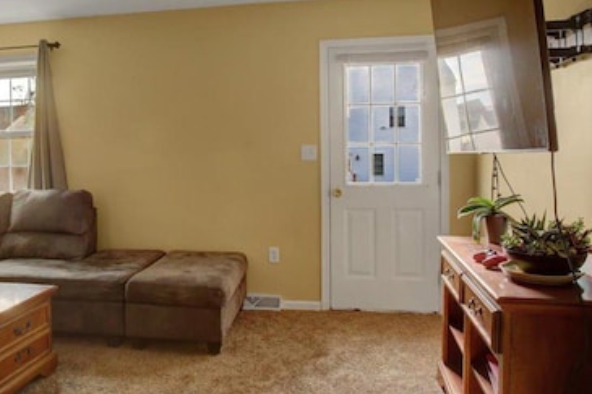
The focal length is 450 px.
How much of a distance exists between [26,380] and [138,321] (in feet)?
2.33

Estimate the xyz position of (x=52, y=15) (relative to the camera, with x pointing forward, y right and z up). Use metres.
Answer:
(3.43, -2.04, 1.52)

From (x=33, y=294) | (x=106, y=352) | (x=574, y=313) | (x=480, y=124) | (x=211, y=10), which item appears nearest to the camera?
(x=574, y=313)

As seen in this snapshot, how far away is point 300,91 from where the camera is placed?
3.49 m

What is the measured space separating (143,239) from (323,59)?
80.9 inches

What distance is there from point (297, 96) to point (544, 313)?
2.40 metres

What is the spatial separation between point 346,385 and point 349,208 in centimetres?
139

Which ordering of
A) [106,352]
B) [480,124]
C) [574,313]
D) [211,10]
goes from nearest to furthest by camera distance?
1. [574,313]
2. [480,124]
3. [106,352]
4. [211,10]

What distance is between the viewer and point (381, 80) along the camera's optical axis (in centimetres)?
349

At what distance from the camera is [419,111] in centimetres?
350

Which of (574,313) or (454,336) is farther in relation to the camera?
(454,336)

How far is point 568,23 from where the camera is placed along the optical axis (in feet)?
6.21

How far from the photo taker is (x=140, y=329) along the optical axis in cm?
281

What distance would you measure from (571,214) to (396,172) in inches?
60.7

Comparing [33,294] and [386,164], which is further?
[386,164]

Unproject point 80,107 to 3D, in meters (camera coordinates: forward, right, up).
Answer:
(3.60, -1.86, 0.77)

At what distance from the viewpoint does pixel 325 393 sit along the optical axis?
2.43 metres

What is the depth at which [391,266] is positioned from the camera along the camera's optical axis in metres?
3.60

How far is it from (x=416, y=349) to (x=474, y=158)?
4.75 ft

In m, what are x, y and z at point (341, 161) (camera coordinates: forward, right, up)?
(3.53, 0.33, 0.28)

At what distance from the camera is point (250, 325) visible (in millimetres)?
3275

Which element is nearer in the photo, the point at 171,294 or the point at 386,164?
the point at 171,294

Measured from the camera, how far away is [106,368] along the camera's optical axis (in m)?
2.55
